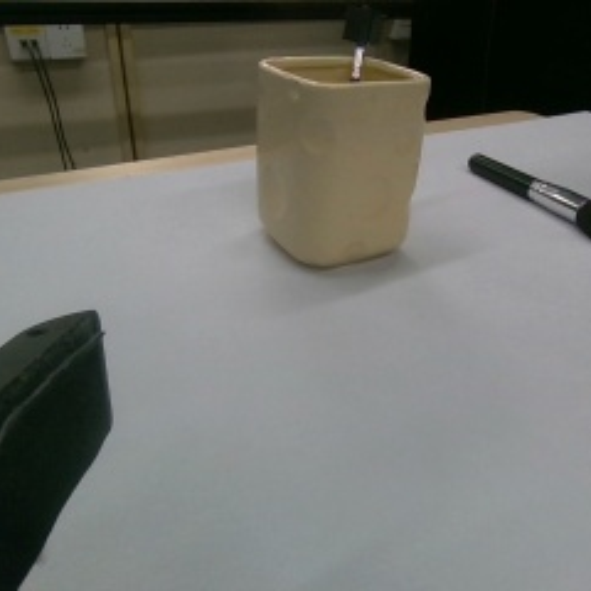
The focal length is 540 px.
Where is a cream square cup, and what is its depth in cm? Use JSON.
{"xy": [341, 161], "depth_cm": 28.6}
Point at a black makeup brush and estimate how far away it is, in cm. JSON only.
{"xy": [550, 200], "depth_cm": 40.9}
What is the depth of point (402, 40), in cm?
177.7
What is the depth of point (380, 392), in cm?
23.9
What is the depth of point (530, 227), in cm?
39.3
